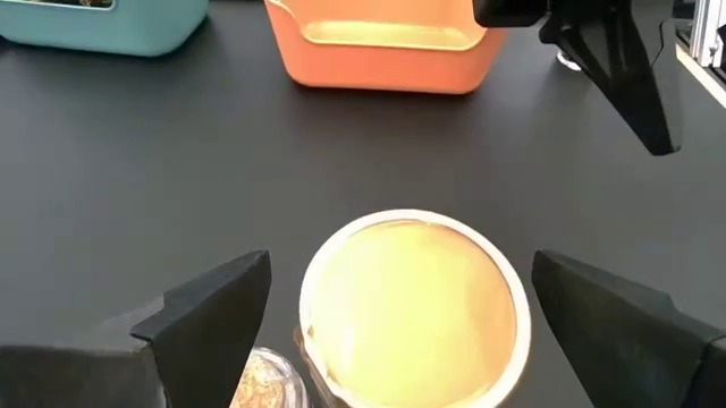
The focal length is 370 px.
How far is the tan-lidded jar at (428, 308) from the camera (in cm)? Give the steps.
Physical size: about 5.8 cm
Endpoints: (300, 308), (528, 308)
Size in pixels = 528 - 300 = 228 px
Depth = focal length * physical size / size in pixels = 370 * 5.8 / 228 = 9.4 cm
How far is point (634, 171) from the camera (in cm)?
28.4
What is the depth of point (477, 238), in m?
0.10
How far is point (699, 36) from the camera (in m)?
0.39
